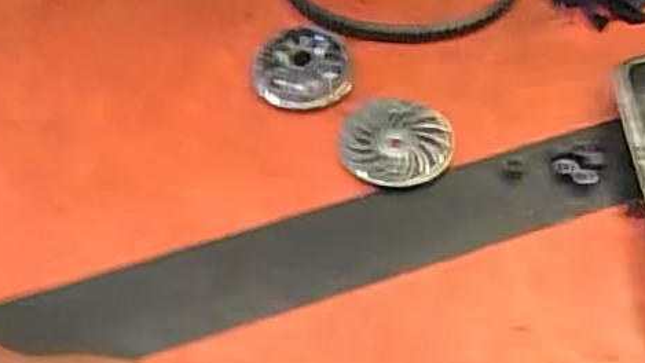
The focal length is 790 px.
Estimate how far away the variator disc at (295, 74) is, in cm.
89.6
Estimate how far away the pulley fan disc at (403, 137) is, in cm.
81.6
